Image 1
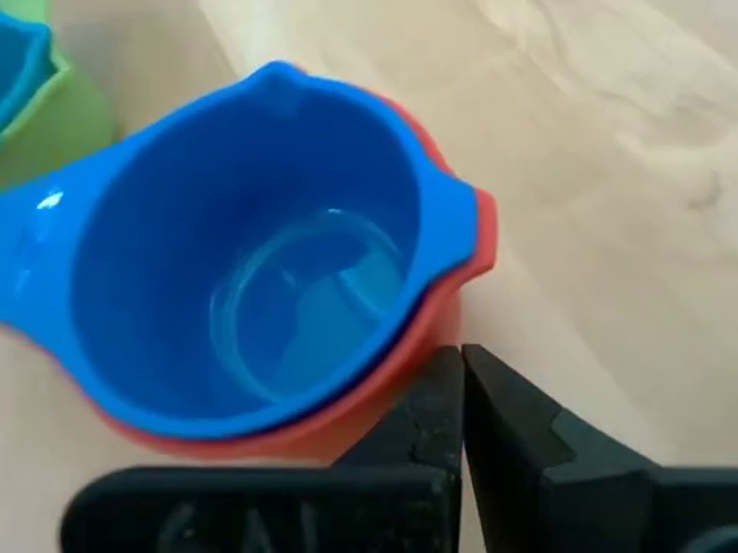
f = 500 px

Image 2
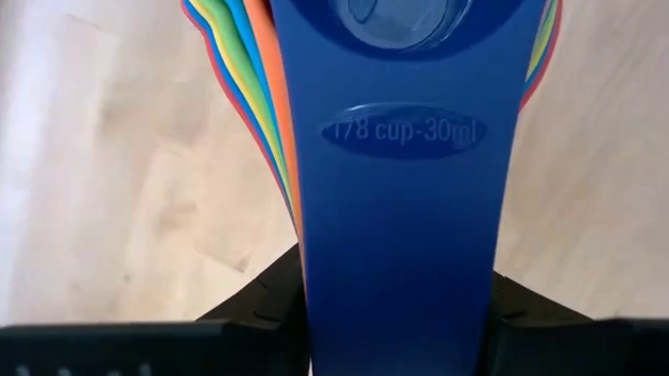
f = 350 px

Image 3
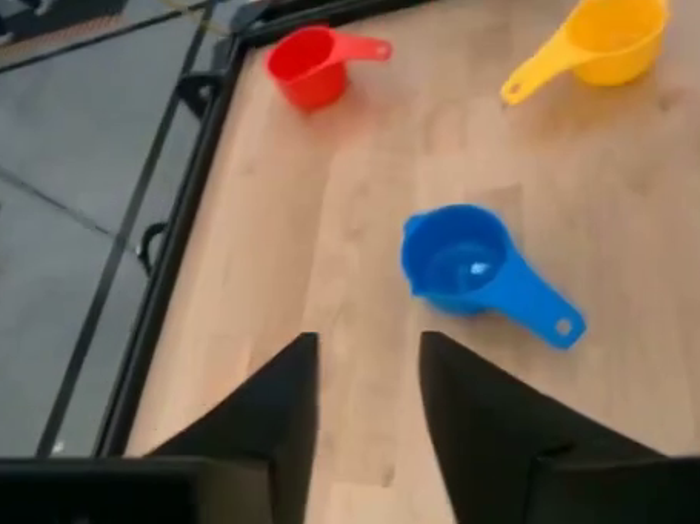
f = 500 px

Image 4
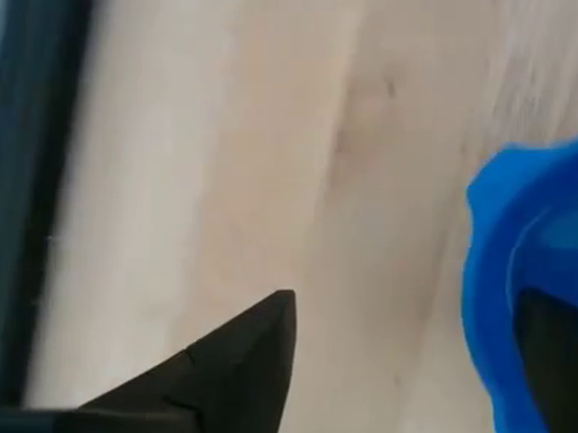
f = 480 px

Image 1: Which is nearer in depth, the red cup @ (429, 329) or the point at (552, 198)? the red cup @ (429, 329)
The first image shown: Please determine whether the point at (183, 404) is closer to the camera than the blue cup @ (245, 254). yes
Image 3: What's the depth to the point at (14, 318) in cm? about 196.1 cm
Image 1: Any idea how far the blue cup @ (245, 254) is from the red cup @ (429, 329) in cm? about 7.5 cm
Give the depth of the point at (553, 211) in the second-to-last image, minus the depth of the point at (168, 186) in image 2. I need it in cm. 16.7 cm
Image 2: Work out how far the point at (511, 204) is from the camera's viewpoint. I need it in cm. about 18.4 cm
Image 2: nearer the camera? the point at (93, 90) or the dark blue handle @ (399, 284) the dark blue handle @ (399, 284)
